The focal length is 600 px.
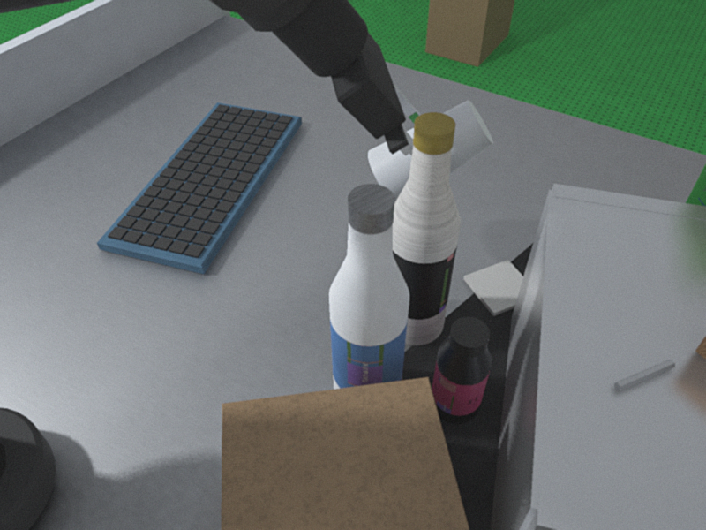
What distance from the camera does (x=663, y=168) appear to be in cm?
77.8

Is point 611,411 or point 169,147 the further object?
point 169,147

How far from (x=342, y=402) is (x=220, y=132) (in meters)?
0.496

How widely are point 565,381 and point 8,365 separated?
0.502 m

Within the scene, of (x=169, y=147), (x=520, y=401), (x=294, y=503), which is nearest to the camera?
(x=294, y=503)

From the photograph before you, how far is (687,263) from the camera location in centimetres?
43.5

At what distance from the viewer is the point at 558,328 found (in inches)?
15.57

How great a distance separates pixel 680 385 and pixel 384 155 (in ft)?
1.086

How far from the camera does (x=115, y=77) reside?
3.078ft

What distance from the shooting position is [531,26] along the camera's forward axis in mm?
2397

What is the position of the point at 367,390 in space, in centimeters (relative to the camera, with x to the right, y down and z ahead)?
(1.1, 9.2, 44.1)

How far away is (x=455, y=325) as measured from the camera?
1.553 feet

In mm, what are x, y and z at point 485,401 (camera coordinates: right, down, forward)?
(120, 123, 544)

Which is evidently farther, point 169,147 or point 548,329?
point 169,147

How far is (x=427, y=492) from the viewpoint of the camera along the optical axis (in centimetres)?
38.9

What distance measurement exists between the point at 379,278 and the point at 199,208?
1.174ft

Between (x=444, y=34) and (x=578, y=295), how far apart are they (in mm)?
1947

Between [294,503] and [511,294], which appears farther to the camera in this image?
[511,294]

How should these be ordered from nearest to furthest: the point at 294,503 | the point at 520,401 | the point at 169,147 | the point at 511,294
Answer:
the point at 294,503 → the point at 520,401 → the point at 511,294 → the point at 169,147

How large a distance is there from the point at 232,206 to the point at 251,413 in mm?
336

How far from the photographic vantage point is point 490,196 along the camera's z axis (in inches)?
29.18

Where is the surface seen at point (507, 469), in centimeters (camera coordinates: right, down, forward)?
(11.0, 14.5, 43.0)

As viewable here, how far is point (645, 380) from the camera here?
0.368 metres
